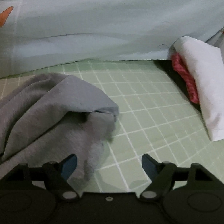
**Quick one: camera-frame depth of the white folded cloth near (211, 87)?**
12.8 in

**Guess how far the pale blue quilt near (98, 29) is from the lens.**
10.2 in

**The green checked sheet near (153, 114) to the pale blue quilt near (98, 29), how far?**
8.9 in

